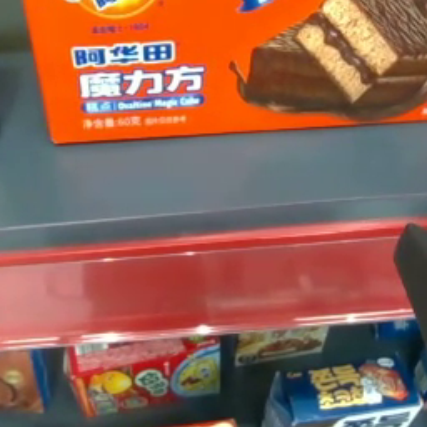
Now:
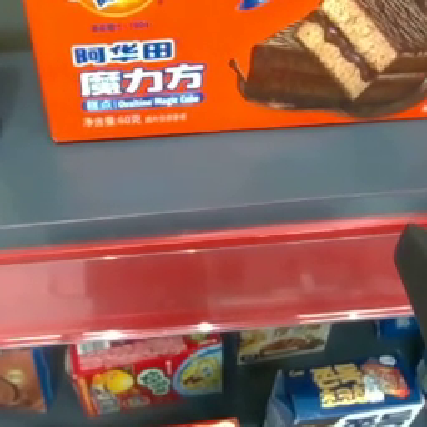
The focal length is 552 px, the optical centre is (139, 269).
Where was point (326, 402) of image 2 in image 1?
[323, 404]
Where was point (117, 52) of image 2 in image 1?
[117, 54]
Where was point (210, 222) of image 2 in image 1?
[210, 225]
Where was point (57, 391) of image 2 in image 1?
[55, 392]
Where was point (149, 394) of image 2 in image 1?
[146, 395]
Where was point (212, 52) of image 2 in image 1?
[212, 54]
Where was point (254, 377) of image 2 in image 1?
[252, 379]
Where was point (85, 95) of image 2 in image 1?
[85, 97]
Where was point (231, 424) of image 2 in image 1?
[229, 425]
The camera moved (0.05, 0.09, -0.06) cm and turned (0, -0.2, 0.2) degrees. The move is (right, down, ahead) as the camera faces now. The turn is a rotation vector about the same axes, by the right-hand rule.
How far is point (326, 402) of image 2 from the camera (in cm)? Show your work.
Match in image 1: (323, 404)
Lens distortion: small
Without the rotation = (323, 404) rotated by (0, 0.2, -0.2) degrees = (326, 404)
Shift in y = 404 - 402 = 2 px, too small to triangulate
Depth ≈ 40.0 cm
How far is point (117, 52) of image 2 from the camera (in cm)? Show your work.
Match in image 1: (117, 54)
Lens distortion: small
Without the rotation = (117, 54) rotated by (0, 0.2, -0.2) degrees = (118, 54)
Shift in y = 54 - 52 = 2 px, too small to triangulate
Depth ≈ 19.9 cm
